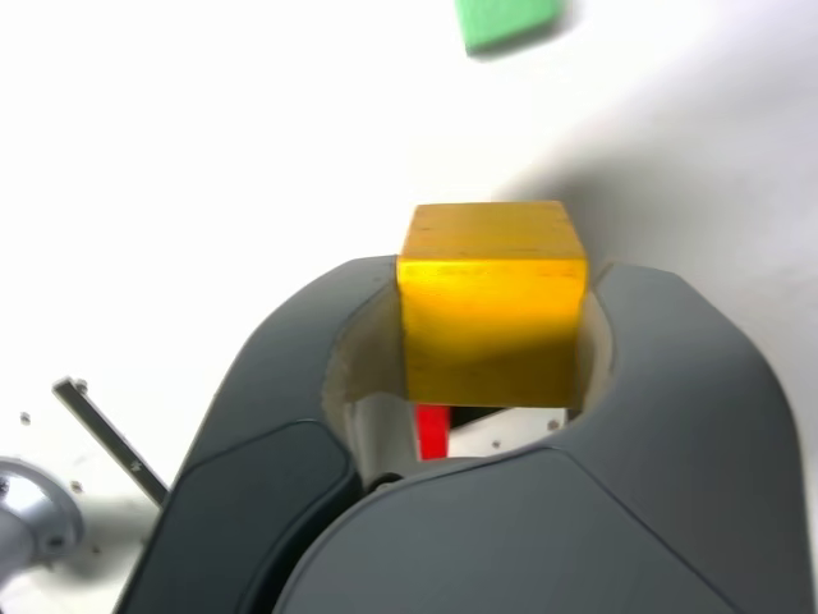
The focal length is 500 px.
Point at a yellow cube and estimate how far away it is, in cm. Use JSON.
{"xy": [492, 274], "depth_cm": 9.9}
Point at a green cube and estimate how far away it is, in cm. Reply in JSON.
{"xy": [490, 22], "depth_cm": 19.4}
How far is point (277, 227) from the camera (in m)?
0.281
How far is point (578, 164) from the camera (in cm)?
24.7
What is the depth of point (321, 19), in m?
0.236
